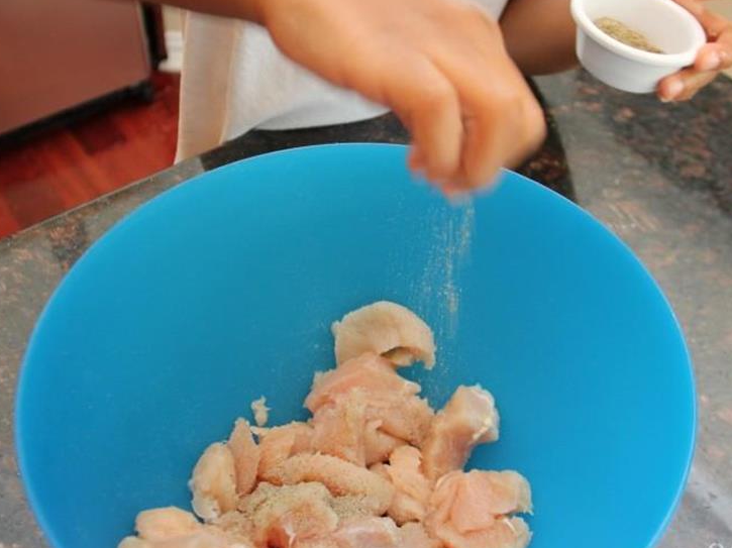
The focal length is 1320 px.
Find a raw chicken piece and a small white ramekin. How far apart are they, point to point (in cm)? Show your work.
Raw chicken piece: pixel (336, 477), depth ≈ 53.0 cm
Small white ramekin: pixel (642, 20), depth ≈ 64.3 cm
Difference in the image plane ≈ 24.5 cm
Depth difference = 64.3 - 53.0 = 11.3 cm
Distance = sqrt(difference in the image plane^2 + depth difference^2) = sqrt(24.5^2 + 11.3^2) = 27.0 cm
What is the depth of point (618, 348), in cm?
51.3
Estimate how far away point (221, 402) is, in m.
0.556
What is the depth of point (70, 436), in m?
0.473
